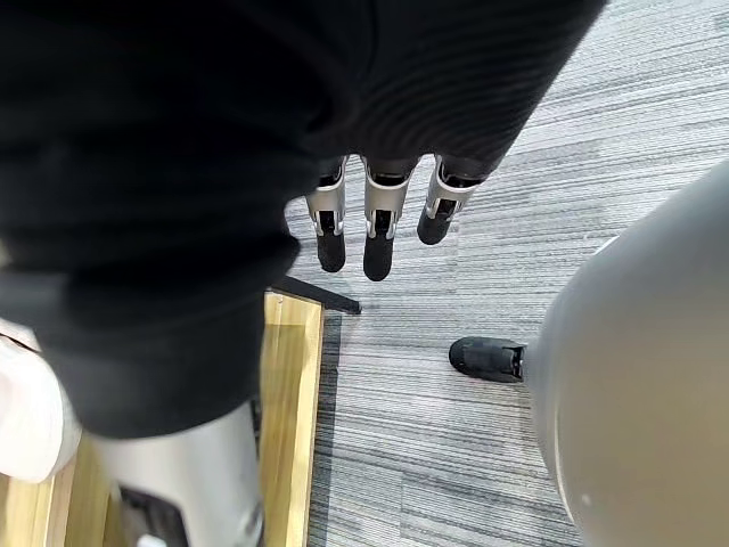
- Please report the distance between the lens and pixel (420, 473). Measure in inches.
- approximately 21.9 in
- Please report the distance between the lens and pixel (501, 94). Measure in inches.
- approximately 2.4 in
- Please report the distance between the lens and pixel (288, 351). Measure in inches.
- approximately 22.9 in
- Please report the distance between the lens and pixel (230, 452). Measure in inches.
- approximately 2.5 in
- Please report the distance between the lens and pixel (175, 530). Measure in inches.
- approximately 2.3 in
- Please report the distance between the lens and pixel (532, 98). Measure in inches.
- approximately 2.5 in
